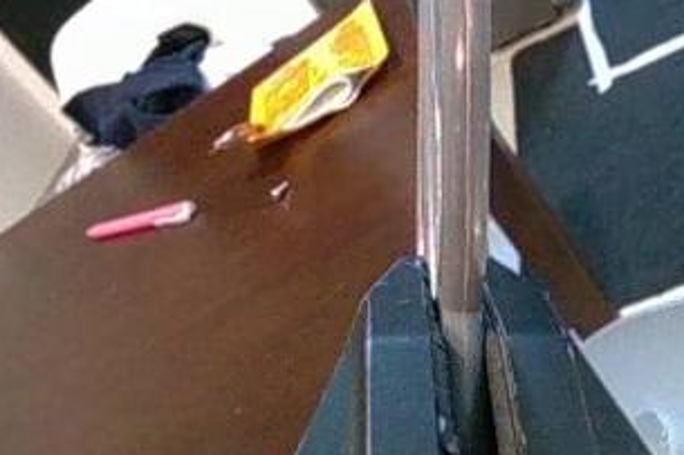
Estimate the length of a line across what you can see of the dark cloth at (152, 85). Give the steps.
Real size: about 18.8 cm
Edges: (88, 132), (208, 45)
Size in pixels = sqrt((208 - 88)^2 + (132 - 45)^2) = 148 px
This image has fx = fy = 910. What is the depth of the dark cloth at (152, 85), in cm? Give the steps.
Depth = focal length * real size / size in pixels = 910 * 18.8 / 148 = 115.6 cm
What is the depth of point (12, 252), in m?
0.825
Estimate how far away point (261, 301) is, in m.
0.482
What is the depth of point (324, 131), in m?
0.607
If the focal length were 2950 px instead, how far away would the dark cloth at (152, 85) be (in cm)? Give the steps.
Depth = focal length * real size / size in pixels = 2950 * 18.8 / 148 = 374.7 cm
